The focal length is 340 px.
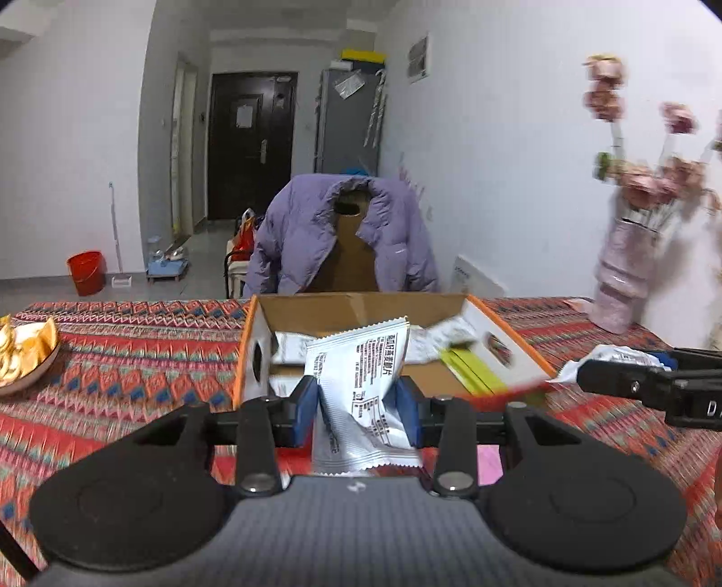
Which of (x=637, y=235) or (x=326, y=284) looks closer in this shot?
(x=637, y=235)

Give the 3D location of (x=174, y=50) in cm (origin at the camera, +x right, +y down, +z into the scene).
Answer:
(-169.7, -231.0, 211.5)

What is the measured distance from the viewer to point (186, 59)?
246.3 cm

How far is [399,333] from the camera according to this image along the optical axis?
151 mm

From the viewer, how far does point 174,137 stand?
9.297 feet

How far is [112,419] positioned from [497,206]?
4.417 feet

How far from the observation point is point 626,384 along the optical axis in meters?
0.123

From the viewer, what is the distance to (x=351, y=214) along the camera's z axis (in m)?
1.171

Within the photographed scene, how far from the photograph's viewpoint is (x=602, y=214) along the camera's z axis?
719 millimetres

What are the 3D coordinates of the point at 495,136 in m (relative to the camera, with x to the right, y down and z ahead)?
(0.555, -0.670, 1.179)

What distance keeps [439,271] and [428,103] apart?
3.365 ft

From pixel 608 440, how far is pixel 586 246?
0.678 m

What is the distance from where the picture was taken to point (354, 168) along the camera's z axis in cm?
276.4

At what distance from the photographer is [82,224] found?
6.579 ft

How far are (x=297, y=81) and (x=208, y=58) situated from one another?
1.257 m

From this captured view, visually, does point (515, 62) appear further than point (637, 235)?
Yes

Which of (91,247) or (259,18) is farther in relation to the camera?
(259,18)

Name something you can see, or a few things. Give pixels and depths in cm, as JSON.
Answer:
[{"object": "yellow-green pack", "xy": [469, 367], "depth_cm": 42.9}, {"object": "purple jacket", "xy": [307, 225], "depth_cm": 111.6}, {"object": "open cardboard box", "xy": [362, 308], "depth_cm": 48.3}, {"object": "red patterned cloth", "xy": [135, 343], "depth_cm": 41.6}, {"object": "silver snack packet", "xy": [362, 383], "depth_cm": 14.3}]
